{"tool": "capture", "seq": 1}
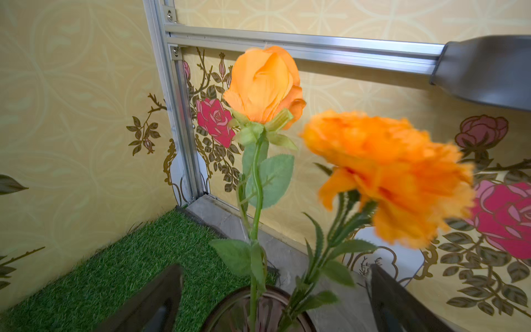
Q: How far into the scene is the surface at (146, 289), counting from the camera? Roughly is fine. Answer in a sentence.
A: It's roughly 8 cm from the lens.
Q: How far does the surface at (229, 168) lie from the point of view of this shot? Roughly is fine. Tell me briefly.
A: Roughly 48 cm.
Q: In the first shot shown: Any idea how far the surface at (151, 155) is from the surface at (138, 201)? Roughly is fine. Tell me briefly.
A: ~12 cm
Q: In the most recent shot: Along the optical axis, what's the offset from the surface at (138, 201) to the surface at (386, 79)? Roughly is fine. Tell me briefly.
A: Something like -22 cm.
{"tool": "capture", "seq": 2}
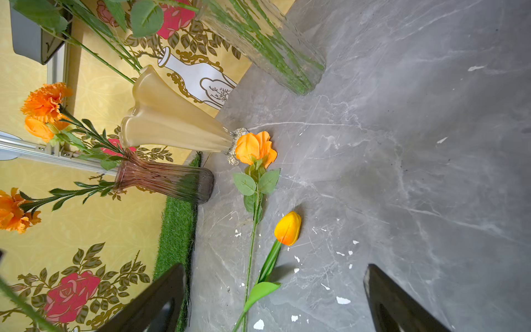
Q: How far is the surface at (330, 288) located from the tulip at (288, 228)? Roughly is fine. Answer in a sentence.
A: I get 8 cm.
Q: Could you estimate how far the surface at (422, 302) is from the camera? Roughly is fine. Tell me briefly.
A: Close to 16 cm.
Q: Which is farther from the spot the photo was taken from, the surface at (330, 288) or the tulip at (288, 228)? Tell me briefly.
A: Farther: the tulip at (288, 228)
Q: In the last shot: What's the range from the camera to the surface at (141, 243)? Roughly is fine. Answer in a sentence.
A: Its depth is about 75 cm.
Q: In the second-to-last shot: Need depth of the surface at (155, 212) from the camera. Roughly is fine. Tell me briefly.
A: Close to 53 cm.
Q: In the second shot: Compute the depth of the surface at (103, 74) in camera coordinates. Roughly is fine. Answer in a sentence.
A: Its depth is about 54 cm.
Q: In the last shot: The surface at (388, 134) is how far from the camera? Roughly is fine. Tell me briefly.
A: 22 cm, roughly.
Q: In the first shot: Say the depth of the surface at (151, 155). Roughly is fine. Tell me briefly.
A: Looks like 48 cm.
